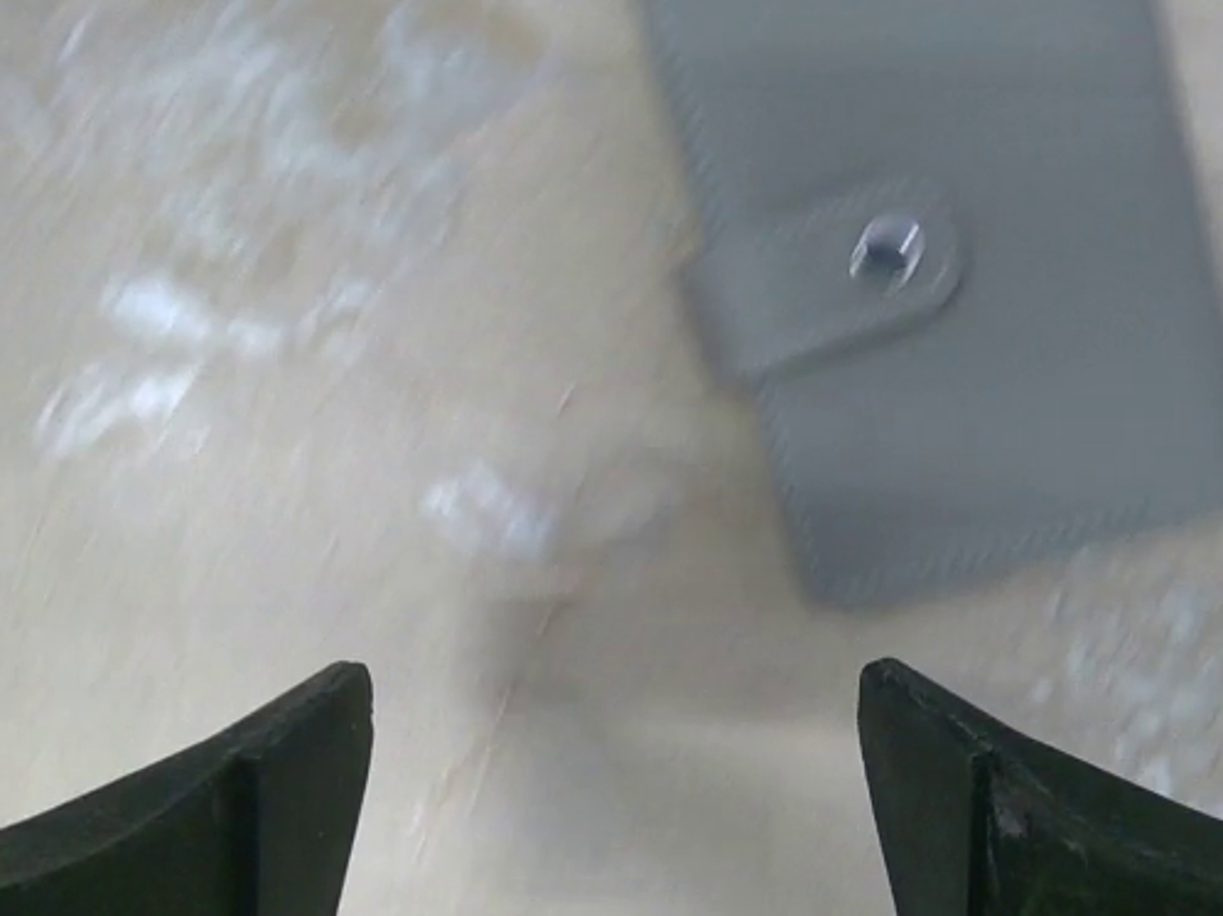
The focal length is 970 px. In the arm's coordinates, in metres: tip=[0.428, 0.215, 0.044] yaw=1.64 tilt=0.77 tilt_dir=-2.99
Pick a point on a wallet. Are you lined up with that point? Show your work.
Wallet: at (995, 345)
Spot straight below the gripper: (627, 643)
Error right in the picture ≈ 0.064 m
Error up in the picture ≈ 0.054 m
Picture right, in the arm's axes = (cos(yaw), sin(yaw)) = (cos(1.64), sin(1.64)) = (-0.069, 0.998)
Picture up, in the arm's axes = (-sin(yaw), cos(yaw)) = (-0.998, -0.069)
Move = error right × picture right + error up × picture up = 0.064 × (-0.069, 0.998) + 0.054 × (-0.998, -0.069) = (-0.058, 0.060) m
Goal = tip + move = (0.428, 0.215) + (-0.058, 0.060) = (0.370, 0.275) m
Length of the move = √((-0.058)² + 0.060²) = 0.083 m
Lined up (within 0.02 m)? 0.083 ≥ 0.02, so no
